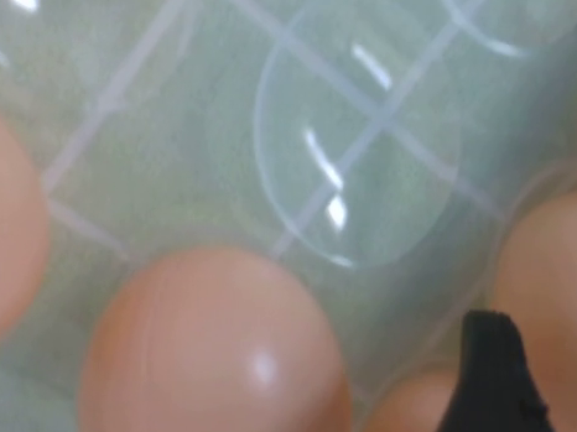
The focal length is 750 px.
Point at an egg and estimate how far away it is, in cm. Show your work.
Pixel: (214, 389)
Endpoints: (83, 373), (344, 373)
Size in pixels = 344 - 83 = 261 px
Actual size ~ 3.7 cm
Distance = focal length * actual size / size in pixels = 750 * 3.7 / 261 = 10.6 cm
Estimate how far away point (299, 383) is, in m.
0.107
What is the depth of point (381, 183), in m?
0.133
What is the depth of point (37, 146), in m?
0.119
